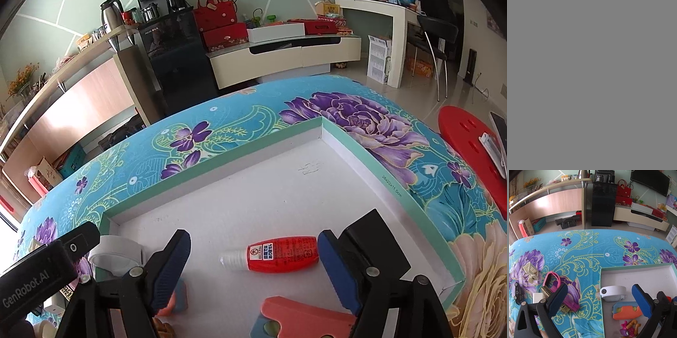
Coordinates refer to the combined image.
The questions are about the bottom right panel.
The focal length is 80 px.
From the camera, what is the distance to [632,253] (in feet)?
0.813

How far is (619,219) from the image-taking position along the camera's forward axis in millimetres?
1116

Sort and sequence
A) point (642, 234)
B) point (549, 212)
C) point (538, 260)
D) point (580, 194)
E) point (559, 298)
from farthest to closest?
point (549, 212) → point (580, 194) → point (642, 234) → point (538, 260) → point (559, 298)

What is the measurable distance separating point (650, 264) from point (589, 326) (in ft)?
0.745

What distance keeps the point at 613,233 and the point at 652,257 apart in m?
0.186

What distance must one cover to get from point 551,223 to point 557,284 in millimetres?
1530

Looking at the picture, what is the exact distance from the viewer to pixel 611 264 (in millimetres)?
223

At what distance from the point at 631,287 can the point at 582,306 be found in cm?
12.7

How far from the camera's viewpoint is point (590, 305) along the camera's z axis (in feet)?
0.492

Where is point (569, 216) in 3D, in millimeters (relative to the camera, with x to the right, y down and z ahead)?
(-469, -720, 1366)

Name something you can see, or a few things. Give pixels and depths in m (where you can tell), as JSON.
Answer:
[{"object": "white band", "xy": [612, 292]}, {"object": "flowered bench", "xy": [578, 250], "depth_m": 0.254}]

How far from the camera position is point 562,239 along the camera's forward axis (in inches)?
11.44

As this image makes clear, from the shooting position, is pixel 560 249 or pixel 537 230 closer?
pixel 560 249

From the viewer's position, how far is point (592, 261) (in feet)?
0.751

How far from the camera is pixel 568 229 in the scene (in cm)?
109.7

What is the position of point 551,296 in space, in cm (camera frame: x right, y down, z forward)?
(-4.8, 4.7, 7.3)

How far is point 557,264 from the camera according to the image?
22.2cm

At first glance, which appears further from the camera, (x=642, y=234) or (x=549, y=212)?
(x=549, y=212)
